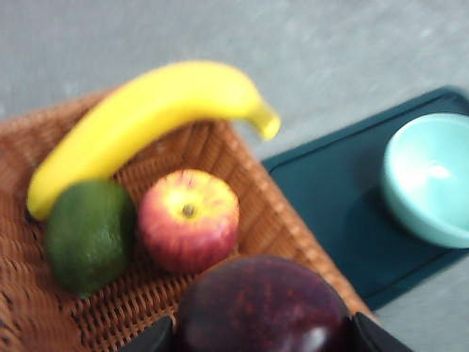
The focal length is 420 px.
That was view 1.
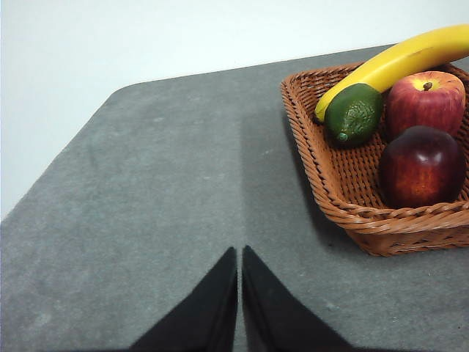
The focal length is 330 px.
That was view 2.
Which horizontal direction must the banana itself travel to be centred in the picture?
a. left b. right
a.
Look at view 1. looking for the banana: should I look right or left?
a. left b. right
a.
